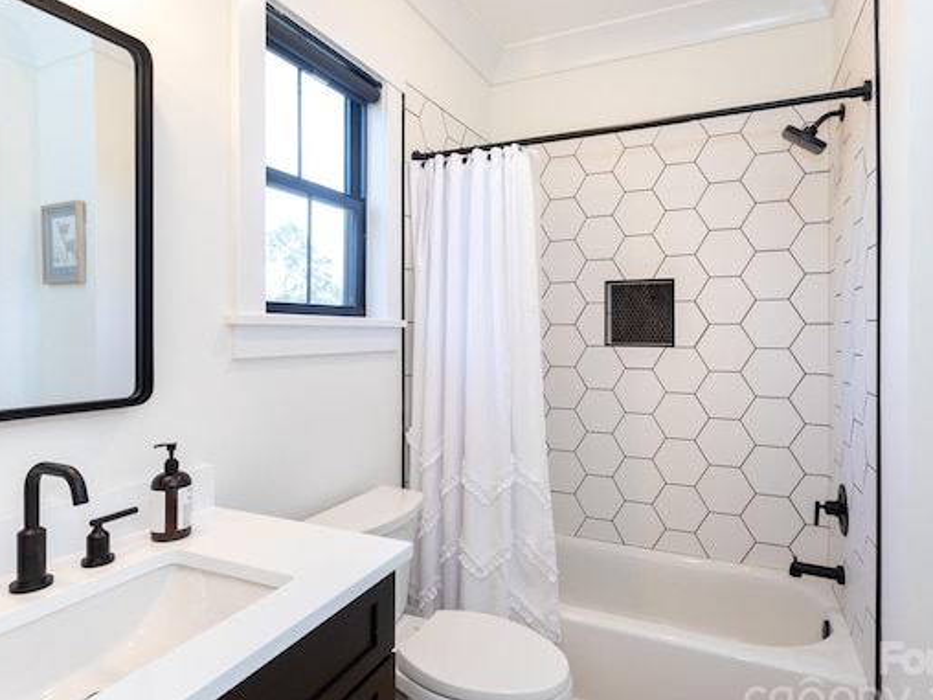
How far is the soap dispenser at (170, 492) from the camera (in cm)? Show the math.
Endpoints: (171, 442), (170, 542)
Real span ~ 19.6 cm
Span in pixels = sqrt((171 - 170)**2 + (542 - 442)**2) = 100 px
Focal length ~ 560 px
Distance from the camera = focal length * real span / span in pixels = 560 * 19.6 / 100 = 109.8 cm
